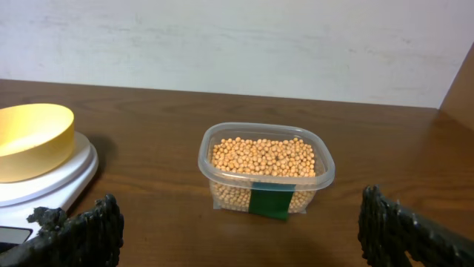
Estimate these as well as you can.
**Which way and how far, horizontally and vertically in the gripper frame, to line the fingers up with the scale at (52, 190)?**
The alignment correction needed for the scale at (52, 190) in gripper coordinates is 21.1 cm to the left and 10.3 cm down.

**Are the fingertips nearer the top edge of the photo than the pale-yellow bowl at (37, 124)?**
No.

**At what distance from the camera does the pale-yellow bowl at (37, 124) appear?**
The pale-yellow bowl at (37, 124) lies at roughly 32.9 cm from the camera.

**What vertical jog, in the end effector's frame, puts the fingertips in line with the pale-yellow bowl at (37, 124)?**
In the end effector's frame, the vertical correction needed to align with the pale-yellow bowl at (37, 124) is 5.7 cm down.

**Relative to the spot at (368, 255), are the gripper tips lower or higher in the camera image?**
In the camera image, the gripper tips appear higher than the spot at (368, 255).

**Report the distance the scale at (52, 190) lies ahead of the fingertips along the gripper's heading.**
The forward distance from the fingertips along the tool axis to the scale at (52, 190) is 14.7 cm.

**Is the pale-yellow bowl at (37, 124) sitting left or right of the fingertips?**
For alignment with the pale-yellow bowl at (37, 124), the direction of travel is left.

